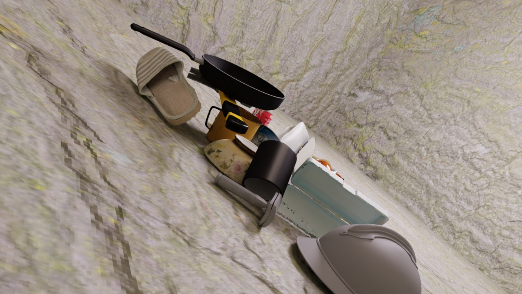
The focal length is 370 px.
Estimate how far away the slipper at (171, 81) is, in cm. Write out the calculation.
Opposite edges: (141, 57), (196, 114)
True span parallel to the image plane: about 17.3 cm
Span in the image = sqrt((196 - 141)^2 + (114 - 57)^2) = 79 px
Distance = focal length * true span / span in the image = 370 * 17.3 / 79 = 81.0 cm
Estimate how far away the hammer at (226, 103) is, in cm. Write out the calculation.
Opposite edges: (192, 67), (244, 134)
True span parallel to the image plane: about 17.3 cm
Span in the image = sqrt((244 - 192)^2 + (134 - 67)^2) = 85 px
Distance = focal length * true span / span in the image = 370 * 17.3 / 85 = 75.3 cm
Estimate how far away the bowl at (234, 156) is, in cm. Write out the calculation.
Opposite edges: (203, 148), (245, 174)
True span parallel to the image plane: about 10.1 cm
Span in the image = sqrt((245 - 203)^2 + (174 - 148)^2) = 49 px
Distance = focal length * true span / span in the image = 370 * 10.1 / 49 = 76.3 cm
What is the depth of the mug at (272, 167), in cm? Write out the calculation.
Opposite edges: (283, 143), (258, 195)
True span parallel to the image plane: about 11.0 cm
Span in the image = sqrt((283 - 258)^2 + (195 - 143)^2) = 58 px
Distance = focal length * true span / span in the image = 370 * 11.0 / 58 = 70.2 cm
